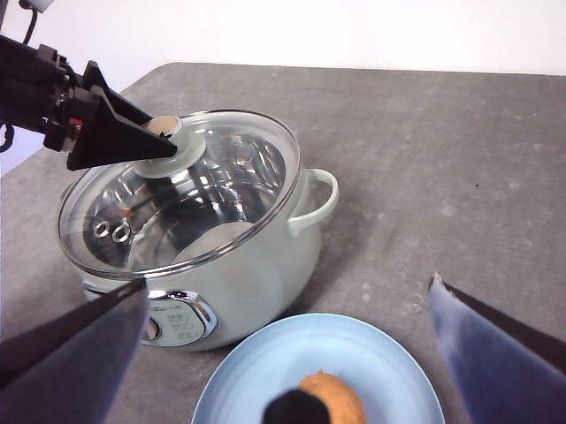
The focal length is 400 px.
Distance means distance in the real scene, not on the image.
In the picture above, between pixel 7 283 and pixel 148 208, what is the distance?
242 millimetres

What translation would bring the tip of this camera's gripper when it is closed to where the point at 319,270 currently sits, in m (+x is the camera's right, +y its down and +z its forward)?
(0.033, 0.041, 0.312)

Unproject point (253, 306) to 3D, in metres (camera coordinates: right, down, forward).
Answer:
(-0.033, 0.086, 0.354)

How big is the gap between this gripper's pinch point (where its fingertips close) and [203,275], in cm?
19.2

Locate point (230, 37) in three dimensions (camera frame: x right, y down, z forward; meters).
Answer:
(-0.130, -0.378, 0.871)

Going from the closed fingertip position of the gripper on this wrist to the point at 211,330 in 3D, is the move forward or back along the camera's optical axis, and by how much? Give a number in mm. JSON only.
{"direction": "forward", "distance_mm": 211}

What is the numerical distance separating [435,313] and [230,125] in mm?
368

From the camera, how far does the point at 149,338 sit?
0.344 m

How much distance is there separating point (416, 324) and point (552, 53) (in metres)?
0.496

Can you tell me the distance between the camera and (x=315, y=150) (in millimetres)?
608

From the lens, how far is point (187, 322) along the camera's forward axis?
32.8 cm

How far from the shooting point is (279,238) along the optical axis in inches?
13.45

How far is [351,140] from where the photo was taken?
1.987 feet

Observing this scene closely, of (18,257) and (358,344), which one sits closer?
(358,344)

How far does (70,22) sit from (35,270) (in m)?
0.669

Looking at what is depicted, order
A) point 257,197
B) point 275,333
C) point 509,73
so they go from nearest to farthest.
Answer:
point 275,333 < point 257,197 < point 509,73

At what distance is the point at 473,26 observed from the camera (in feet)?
2.063

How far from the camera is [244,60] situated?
0.898 meters

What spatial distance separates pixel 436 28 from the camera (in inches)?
25.87

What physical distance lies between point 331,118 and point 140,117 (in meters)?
0.344

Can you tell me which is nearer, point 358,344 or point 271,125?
point 358,344

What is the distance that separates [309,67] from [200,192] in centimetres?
45.9

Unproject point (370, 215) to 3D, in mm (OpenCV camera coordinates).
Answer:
(98, 6, 488)

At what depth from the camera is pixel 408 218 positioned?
47.2cm

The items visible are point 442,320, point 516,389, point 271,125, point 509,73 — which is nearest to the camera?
point 516,389

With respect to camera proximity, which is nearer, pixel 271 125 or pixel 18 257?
pixel 271 125

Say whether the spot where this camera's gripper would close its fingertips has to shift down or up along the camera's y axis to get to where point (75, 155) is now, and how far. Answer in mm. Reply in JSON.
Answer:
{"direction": "up", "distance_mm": 72}
